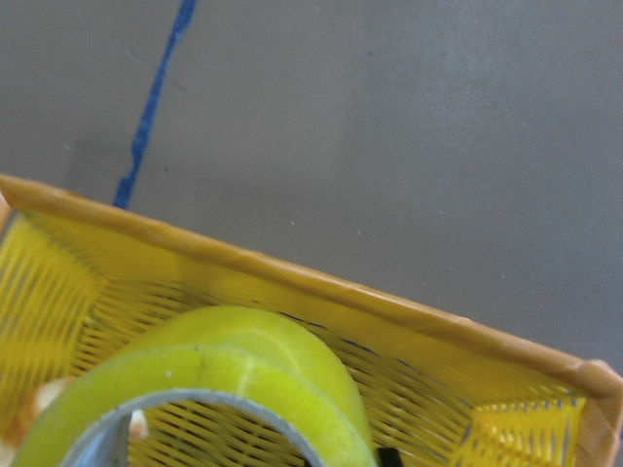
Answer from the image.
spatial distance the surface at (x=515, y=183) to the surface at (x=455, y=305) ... 7.4 cm
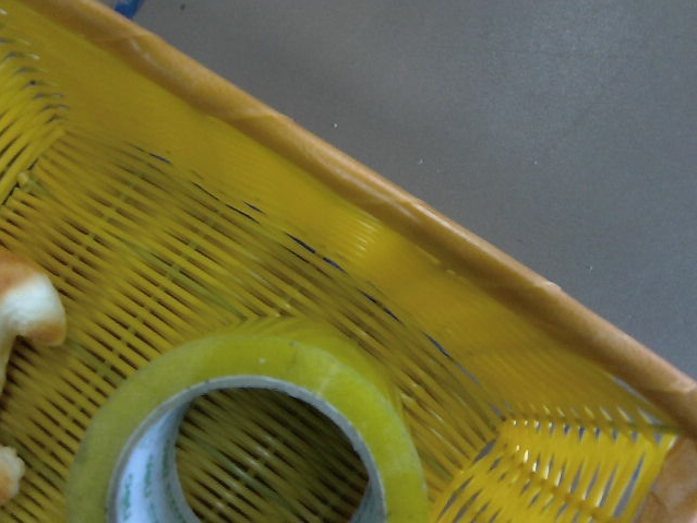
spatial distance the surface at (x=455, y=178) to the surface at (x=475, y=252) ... 7.5 cm
